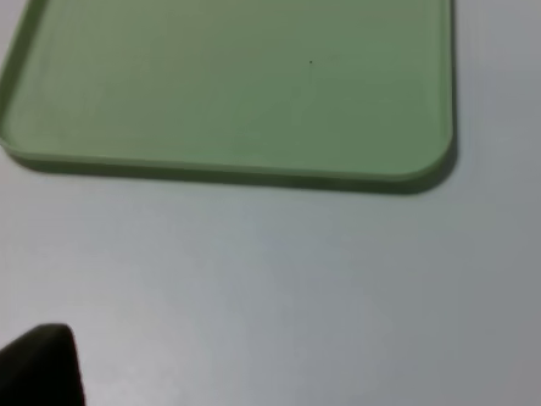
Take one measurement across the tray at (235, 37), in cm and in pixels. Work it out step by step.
Actual size: about 25.6 cm
Opposite edges: (14, 41), (451, 41)
Apparent size = 451 - 14 = 437 px
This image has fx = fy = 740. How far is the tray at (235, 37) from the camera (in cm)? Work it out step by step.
Distance = focal length * actual size / apparent size = 740 * 25.6 / 437 = 43.4 cm
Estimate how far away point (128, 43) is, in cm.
44.1
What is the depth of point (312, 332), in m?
0.35
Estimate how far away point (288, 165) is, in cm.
39.8
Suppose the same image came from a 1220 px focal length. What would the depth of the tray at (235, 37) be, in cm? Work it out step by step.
Distance = focal length * actual size / apparent size = 1220 * 25.6 / 437 = 71.5 cm
